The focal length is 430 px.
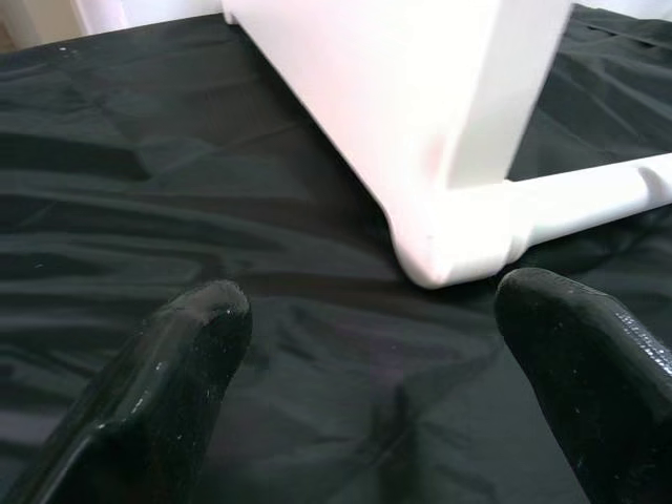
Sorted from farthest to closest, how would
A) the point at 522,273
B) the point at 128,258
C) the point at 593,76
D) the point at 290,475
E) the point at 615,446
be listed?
the point at 593,76
the point at 128,258
the point at 290,475
the point at 522,273
the point at 615,446

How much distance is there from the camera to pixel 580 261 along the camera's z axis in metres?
0.223

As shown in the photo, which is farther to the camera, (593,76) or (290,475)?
(593,76)

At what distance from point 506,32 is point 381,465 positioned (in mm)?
146

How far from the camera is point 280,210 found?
0.787ft

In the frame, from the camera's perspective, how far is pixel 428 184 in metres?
0.168

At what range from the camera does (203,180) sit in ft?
0.847

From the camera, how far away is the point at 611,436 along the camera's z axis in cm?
6.5

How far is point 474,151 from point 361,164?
73 millimetres

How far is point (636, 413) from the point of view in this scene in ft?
0.199

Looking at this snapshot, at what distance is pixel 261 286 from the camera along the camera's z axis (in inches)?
7.98

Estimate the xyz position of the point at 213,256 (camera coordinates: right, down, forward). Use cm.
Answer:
(-6.4, 0.2, 21.5)

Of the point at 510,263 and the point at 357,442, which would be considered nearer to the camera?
the point at 357,442

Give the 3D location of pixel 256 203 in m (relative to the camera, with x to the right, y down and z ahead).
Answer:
(-0.048, -0.028, 0.244)

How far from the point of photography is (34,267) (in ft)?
0.679

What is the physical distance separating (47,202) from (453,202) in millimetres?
223

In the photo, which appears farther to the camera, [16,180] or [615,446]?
[16,180]

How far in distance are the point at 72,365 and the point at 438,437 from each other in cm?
14.7

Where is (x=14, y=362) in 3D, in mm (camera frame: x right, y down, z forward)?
(-132, 45, 172)

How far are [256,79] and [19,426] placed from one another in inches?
11.59

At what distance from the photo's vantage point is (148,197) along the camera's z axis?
9.65 inches

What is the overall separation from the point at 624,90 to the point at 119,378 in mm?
458

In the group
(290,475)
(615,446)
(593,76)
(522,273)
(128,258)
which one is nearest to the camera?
(615,446)
